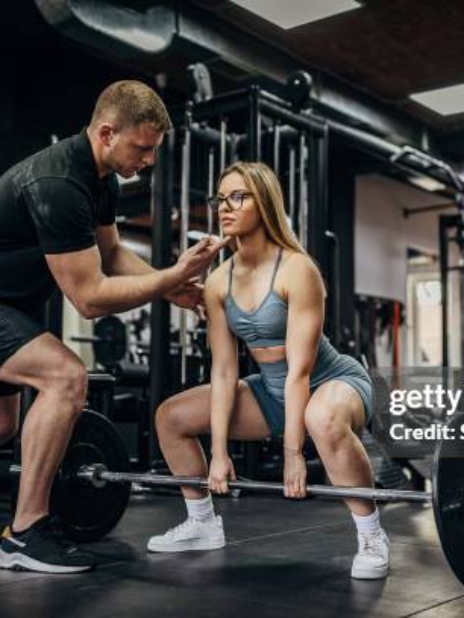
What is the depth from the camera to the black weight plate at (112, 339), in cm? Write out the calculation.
Opposite edges: (109, 315), (109, 369)
True span across the view ≈ 40.1 cm
Span in pixels = 369 − 315 = 54 px
Focal length ≈ 840 px
Distance = focal length × true span / span in pixels = 840 × 40.1 / 54 = 623.8 cm
